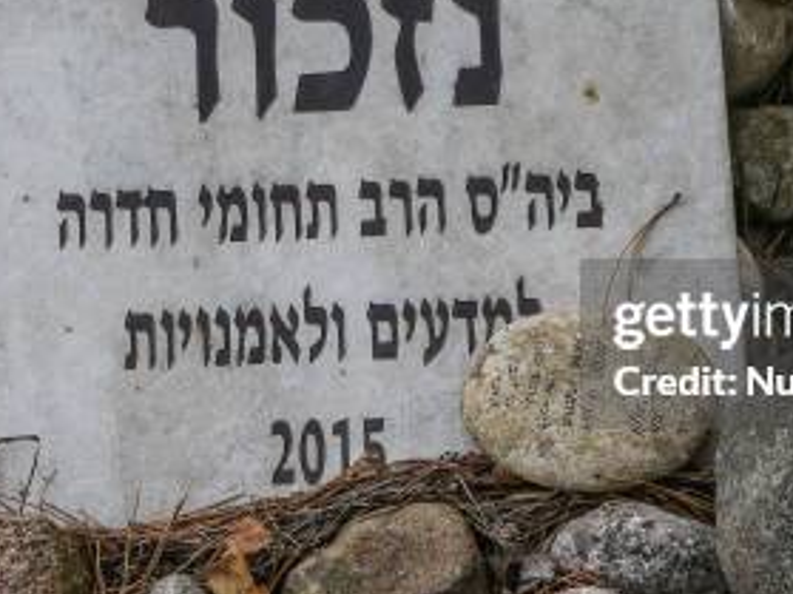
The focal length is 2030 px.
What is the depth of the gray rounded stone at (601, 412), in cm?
278.3
